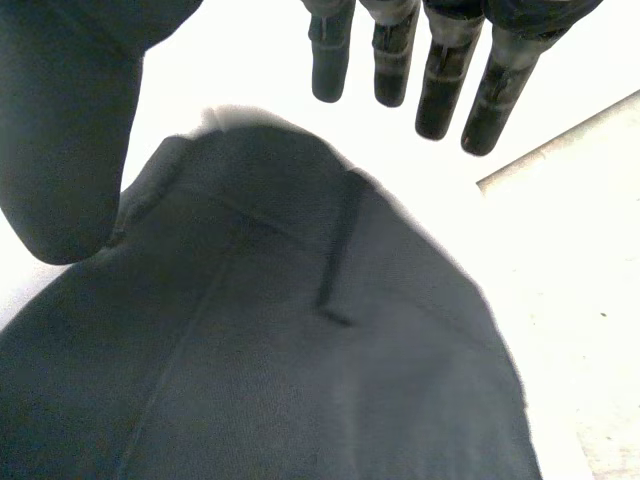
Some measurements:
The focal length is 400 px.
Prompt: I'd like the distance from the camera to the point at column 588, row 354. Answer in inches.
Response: Roughly 23.0 inches.

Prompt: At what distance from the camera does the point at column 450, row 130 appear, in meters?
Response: 0.759 meters or so.

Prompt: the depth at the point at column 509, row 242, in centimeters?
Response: Roughly 75.5 centimeters from the viewpoint.

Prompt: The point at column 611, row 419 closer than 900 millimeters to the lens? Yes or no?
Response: Yes

